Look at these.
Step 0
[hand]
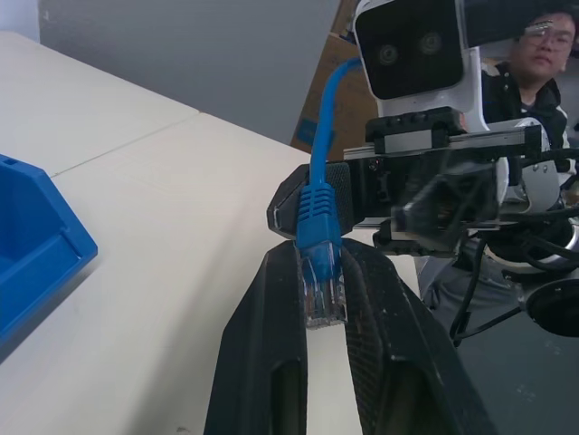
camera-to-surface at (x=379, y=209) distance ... 169 millimeters
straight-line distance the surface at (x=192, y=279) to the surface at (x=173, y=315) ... 45 millimeters
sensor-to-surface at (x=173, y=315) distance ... 284 millimeters
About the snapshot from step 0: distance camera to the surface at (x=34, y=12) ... 790 millimeters
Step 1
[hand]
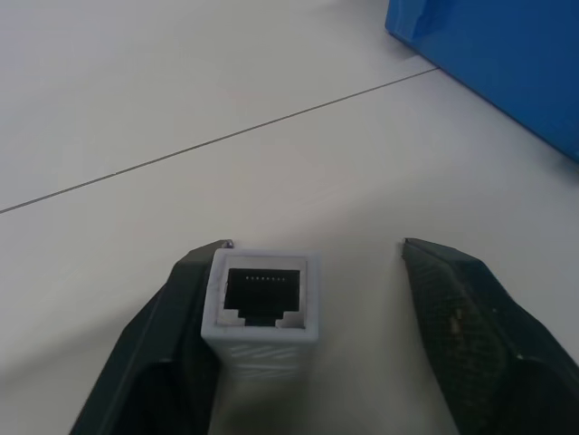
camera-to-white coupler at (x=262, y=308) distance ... 68 millimeters
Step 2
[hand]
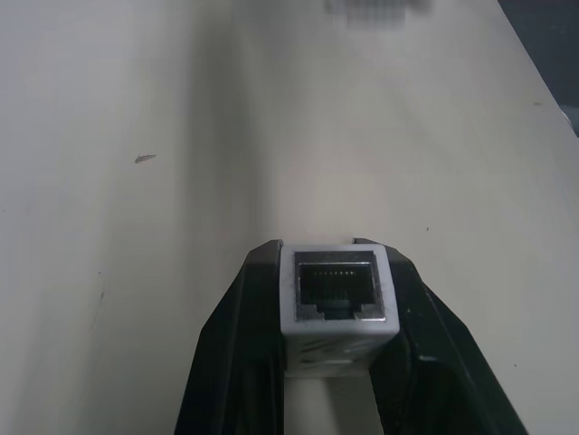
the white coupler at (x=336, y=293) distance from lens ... 67 millimeters
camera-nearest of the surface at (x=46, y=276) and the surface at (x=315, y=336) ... the surface at (x=315, y=336)
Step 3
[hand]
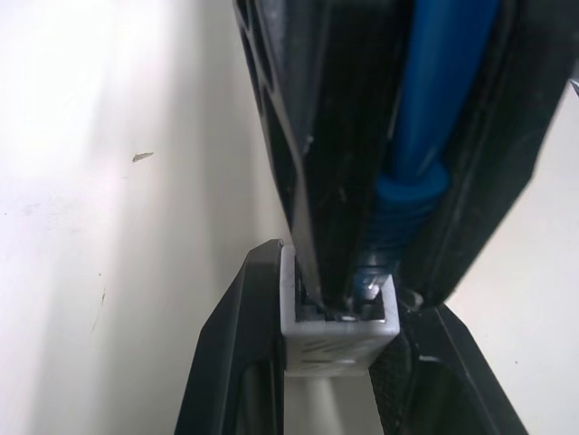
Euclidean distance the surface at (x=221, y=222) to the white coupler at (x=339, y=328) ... 62 millimeters
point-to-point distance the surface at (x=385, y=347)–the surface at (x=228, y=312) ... 31 millimeters
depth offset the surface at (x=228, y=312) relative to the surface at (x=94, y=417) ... -22 millimeters
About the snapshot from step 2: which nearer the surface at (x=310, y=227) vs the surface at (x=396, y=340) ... the surface at (x=396, y=340)
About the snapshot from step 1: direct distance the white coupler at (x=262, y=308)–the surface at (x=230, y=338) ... 8 millimeters
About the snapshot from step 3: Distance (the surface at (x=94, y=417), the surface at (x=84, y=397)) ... 6 millimeters
